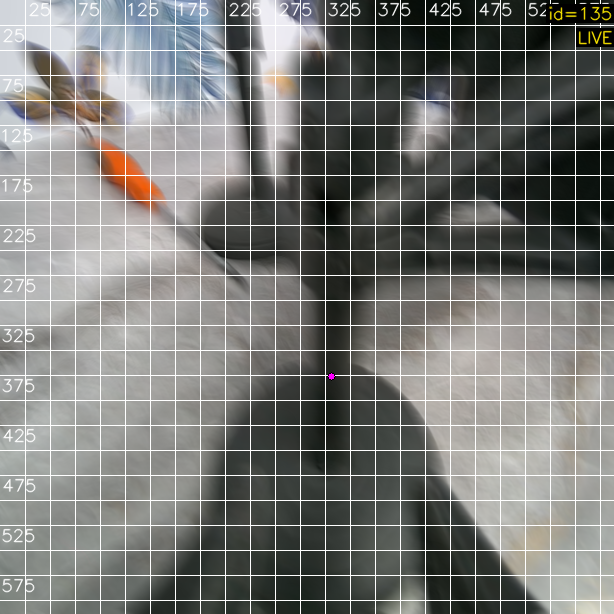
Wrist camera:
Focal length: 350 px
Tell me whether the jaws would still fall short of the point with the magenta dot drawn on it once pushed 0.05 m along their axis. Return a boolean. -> False
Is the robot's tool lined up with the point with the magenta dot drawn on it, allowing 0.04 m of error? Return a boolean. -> True
